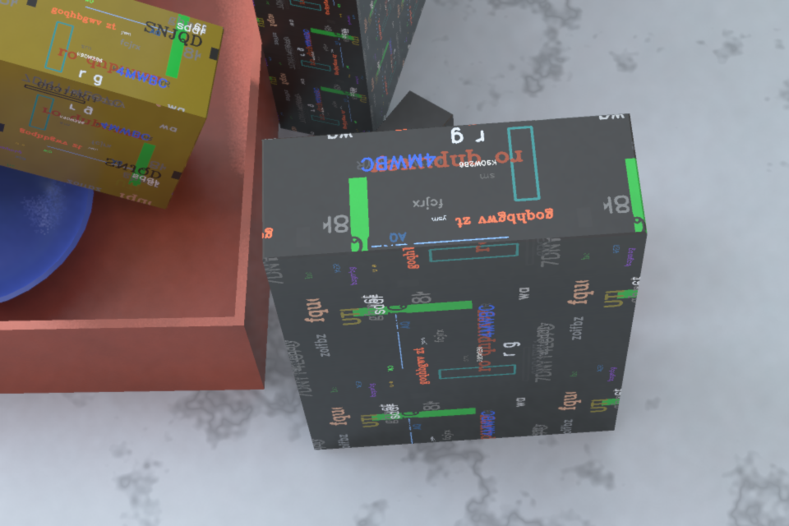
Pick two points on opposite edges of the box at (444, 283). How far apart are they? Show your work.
Actual size ~ 15.3 cm
Opposite edges: (273, 296), (640, 270)
Size in the image = sqrt((640 - 273)**2 + (296 - 270)**2) = 368 px
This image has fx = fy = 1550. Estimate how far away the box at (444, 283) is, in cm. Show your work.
Distance from the camera = focal length * actual size / size in the image = 1550 * 15.3 / 368 = 64.4 cm
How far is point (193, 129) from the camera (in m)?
0.785
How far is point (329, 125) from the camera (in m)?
0.875
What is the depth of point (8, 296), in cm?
81.4
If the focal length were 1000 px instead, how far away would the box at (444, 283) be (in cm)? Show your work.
Distance from the camera = focal length * actual size / size in the image = 1000 * 15.3 / 368 = 41.6 cm
